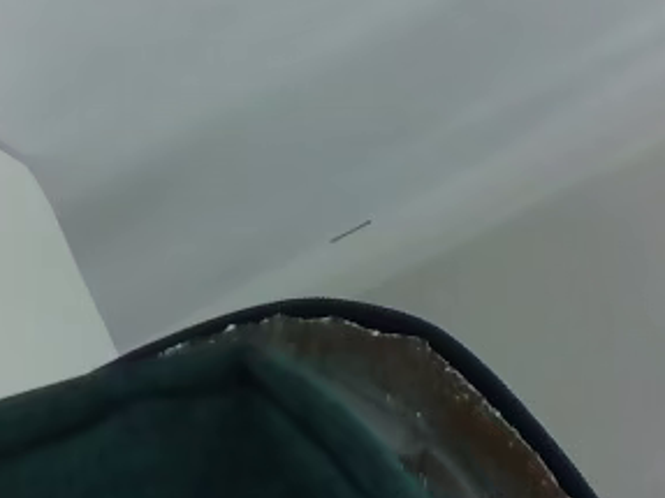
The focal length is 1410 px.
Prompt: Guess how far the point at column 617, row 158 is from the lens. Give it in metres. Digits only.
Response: 1.421

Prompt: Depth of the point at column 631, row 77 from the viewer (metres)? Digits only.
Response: 1.157

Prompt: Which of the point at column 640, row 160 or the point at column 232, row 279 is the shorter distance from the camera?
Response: point at column 232, row 279

